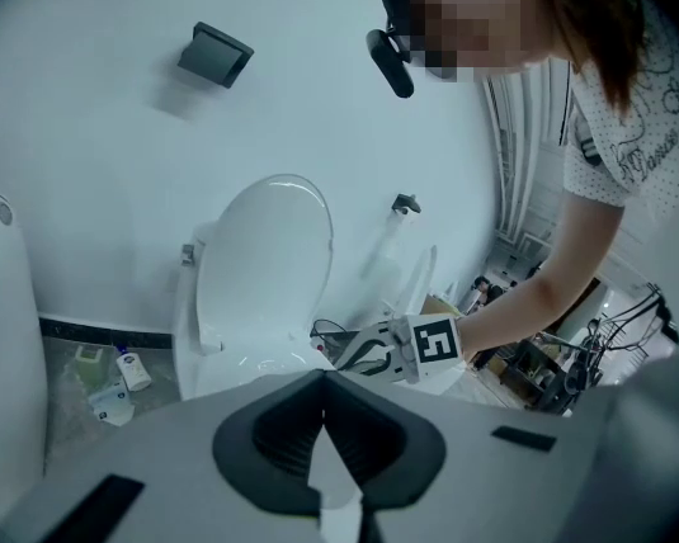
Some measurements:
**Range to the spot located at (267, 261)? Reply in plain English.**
Looks like 43.3 cm.

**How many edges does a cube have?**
A cube has twelve edges.

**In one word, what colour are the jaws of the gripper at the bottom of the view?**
Black

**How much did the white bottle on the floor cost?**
Can't tell from the photo.

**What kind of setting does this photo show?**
It shows a bathroom-like area with a white wall, with a cluttered workspace in the background.

